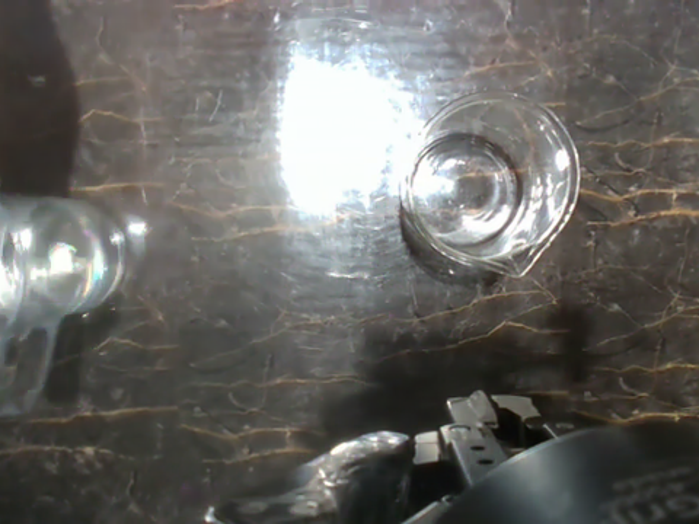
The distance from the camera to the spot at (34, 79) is 429 mm.
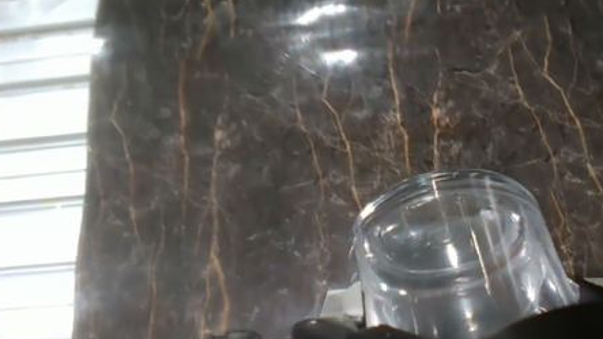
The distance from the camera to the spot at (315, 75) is 423 mm.
